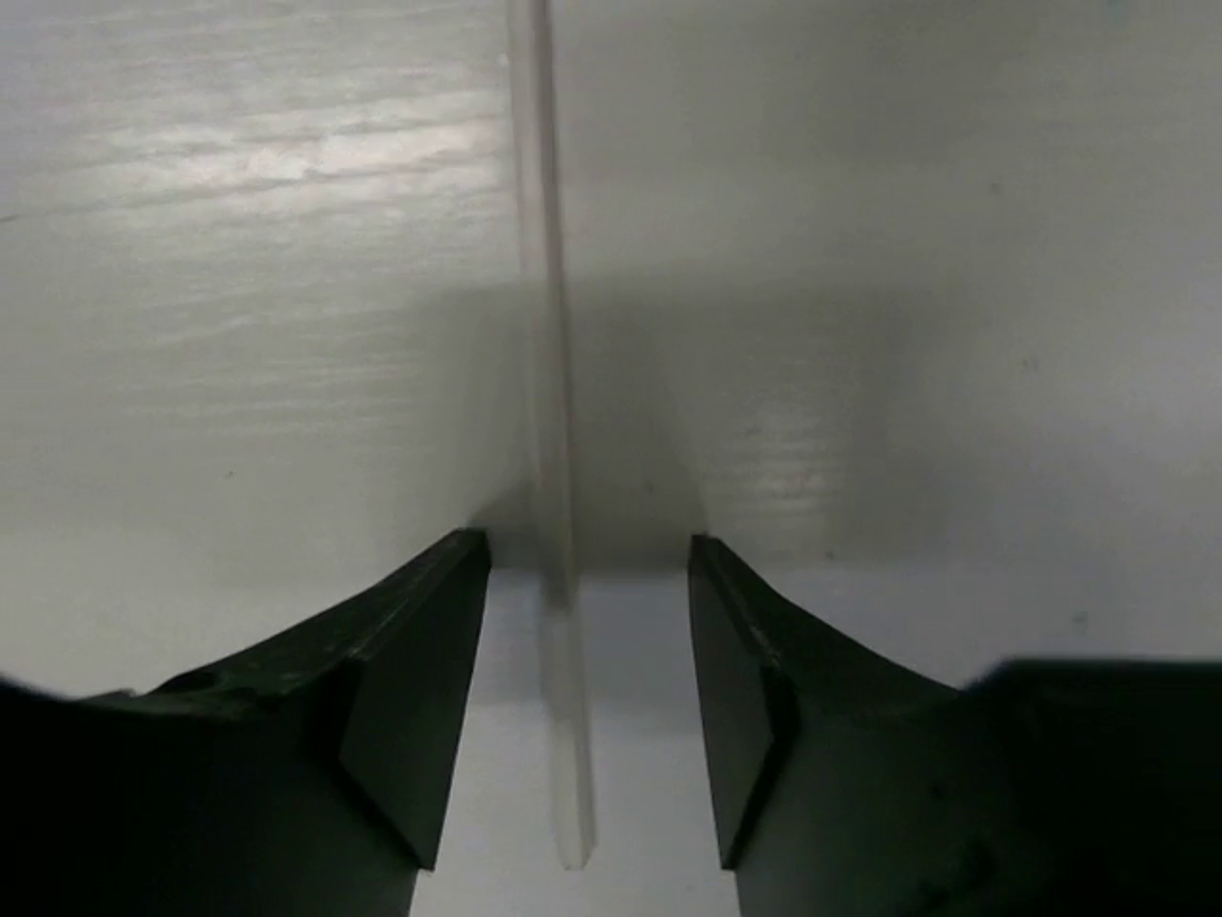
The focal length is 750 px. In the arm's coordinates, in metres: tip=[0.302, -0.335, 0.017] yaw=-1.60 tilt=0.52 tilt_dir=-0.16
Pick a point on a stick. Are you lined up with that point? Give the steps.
Stick: at (541, 287)
Where the gripper would land: (580, 543)
Error right in the picture ≈ -0.006 m
Error up in the picture ≈ 0.051 m
Picture right, in the arm's axes = (cos(yaw), sin(yaw)) = (cos(-1.60), sin(-1.60)) = (-0.029, -1.000)
Picture up, in the arm's axes = (-sin(yaw), cos(yaw)) = (1.000, -0.029)
Move = error right × picture right + error up × picture up = -0.006 × (-0.029, -1.000) + 0.051 × (1.000, -0.029) = (0.051, 0.005) m
New position = tip + move = (0.302, -0.335) + (0.051, 0.005) = (0.353, -0.330) m
Distance to move = √(0.051² + 0.005²) = 0.051 m
Lined up (within 0.02 m)? 0.051 ≥ 0.02, so no
